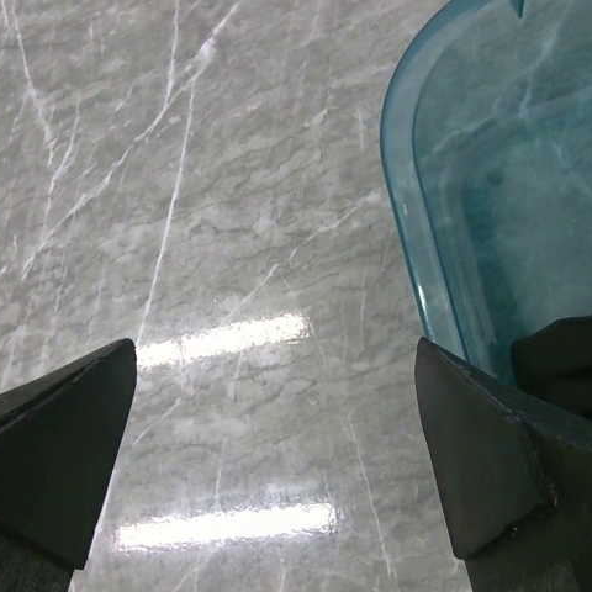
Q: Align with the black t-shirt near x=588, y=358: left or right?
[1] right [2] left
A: [1] right
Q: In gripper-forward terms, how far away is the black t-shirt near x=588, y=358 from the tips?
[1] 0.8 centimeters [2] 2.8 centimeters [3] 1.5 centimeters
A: [2] 2.8 centimeters
